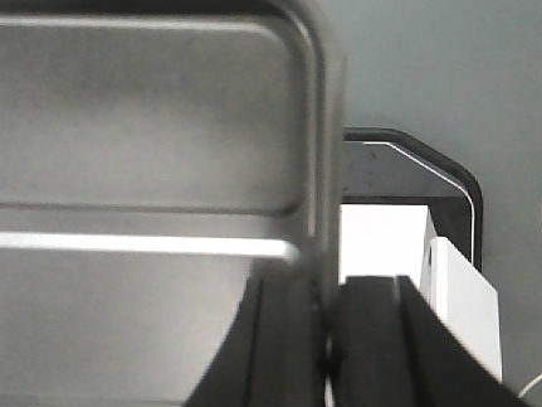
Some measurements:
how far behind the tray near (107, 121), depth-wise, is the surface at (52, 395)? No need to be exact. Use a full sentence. Subtracting the depth of the tray near (107, 121) from that of the surface at (52, 395) gives 0.03 m.
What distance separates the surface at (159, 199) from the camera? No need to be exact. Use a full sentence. The depth of the surface at (159, 199) is 0.14 m.
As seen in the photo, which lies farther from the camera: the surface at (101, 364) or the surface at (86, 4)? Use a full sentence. Of the pair the surface at (101, 364) and the surface at (86, 4), the one farther out is the surface at (101, 364).
